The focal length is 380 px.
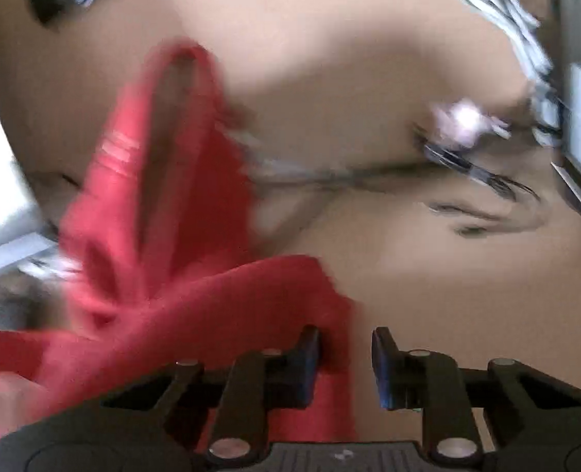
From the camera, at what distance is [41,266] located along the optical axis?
486 mm

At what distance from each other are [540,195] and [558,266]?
0.233 feet

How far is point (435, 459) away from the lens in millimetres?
52

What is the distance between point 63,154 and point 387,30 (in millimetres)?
387

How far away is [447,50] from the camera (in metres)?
0.276

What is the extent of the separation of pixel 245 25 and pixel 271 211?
0.585ft

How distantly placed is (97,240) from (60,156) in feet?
0.736

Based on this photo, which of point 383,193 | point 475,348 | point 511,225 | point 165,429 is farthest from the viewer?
point 383,193

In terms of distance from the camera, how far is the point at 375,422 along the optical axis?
0.610 ft

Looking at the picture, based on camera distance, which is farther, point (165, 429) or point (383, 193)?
point (383, 193)

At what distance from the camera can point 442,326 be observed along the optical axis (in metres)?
0.221

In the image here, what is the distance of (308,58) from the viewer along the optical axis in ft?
1.016

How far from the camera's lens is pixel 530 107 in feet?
0.897

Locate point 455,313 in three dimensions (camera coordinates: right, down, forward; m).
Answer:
(0.102, 0.048, 0.224)

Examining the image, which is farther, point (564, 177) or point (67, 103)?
point (67, 103)

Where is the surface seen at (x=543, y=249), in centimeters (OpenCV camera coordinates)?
(17.5, 0.8, 22.8)

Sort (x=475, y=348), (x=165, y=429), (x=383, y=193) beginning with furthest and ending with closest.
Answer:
(x=383, y=193)
(x=475, y=348)
(x=165, y=429)

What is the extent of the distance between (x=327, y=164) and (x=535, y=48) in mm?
220

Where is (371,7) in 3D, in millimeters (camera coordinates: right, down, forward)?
(59, -186, 270)

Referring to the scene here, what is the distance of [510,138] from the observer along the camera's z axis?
10.99 inches

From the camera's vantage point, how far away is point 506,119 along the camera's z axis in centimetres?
28.2

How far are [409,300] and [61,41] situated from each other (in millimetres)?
424
